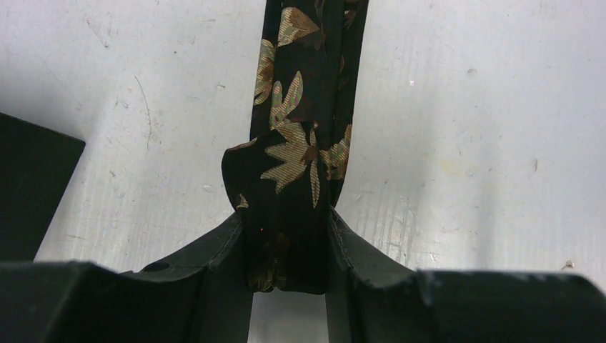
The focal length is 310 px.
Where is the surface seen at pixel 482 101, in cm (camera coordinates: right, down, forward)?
(9.4, -3.8, 15.9)

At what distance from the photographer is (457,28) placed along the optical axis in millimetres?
165

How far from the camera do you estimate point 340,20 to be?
0.510 feet

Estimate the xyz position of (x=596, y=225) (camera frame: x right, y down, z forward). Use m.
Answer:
(0.144, 0.024, 0.150)

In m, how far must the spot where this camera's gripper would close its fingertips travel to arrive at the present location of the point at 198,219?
0.047

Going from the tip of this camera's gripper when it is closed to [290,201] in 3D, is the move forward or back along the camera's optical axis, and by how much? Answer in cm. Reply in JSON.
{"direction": "back", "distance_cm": 3.8}

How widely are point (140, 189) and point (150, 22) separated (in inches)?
3.63

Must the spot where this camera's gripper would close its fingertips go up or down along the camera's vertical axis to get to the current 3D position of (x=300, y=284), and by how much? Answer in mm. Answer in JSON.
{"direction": "down", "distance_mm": 26}

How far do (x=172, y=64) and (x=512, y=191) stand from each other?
188 millimetres

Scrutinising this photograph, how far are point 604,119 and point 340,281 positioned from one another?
0.570 ft

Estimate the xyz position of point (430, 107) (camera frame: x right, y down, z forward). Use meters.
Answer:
(0.067, -0.035, 0.159)

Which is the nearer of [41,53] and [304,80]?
[304,80]

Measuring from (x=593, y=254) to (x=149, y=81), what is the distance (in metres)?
0.240

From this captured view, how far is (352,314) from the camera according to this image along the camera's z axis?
60 mm

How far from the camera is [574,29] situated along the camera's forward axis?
16.3 centimetres

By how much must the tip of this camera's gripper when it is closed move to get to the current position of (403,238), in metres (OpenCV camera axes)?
(0.055, 0.014, 0.002)

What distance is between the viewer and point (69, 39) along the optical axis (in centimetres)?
16.9

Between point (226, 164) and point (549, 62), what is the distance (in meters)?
0.175

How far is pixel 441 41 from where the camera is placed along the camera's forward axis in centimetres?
16.4

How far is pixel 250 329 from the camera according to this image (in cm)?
14.6

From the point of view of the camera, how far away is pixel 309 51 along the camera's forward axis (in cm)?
14.9

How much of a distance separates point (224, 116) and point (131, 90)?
2.10 inches

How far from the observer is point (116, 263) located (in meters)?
0.152
